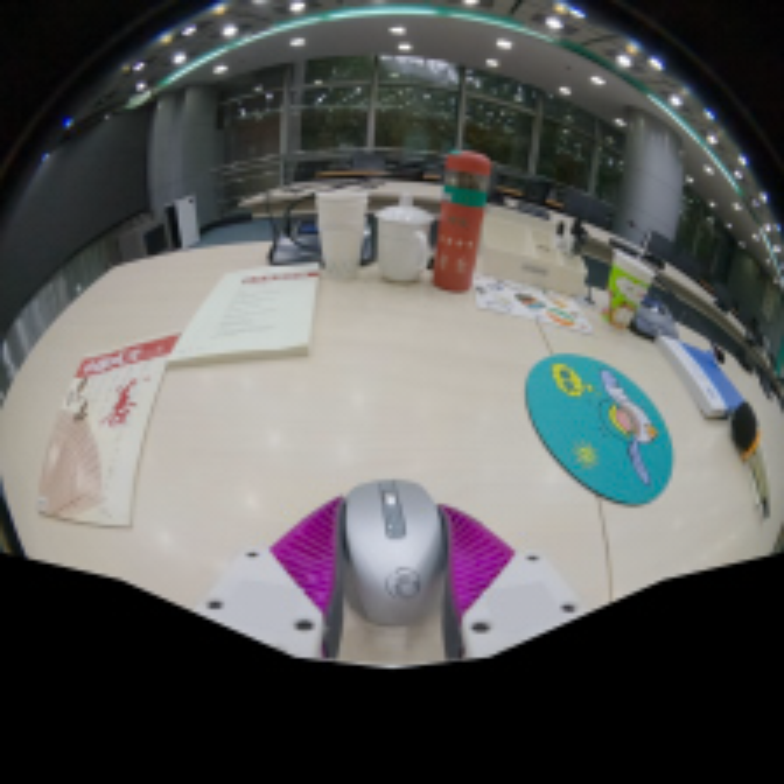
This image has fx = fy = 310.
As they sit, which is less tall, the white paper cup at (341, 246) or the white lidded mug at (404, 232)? The white paper cup
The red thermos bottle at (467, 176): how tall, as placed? 20.9 cm
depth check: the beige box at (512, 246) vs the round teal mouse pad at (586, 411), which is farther The beige box
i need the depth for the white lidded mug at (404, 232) 39.3 cm
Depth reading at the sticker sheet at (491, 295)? 45.9 cm
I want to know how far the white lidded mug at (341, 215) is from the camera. 38.3 cm
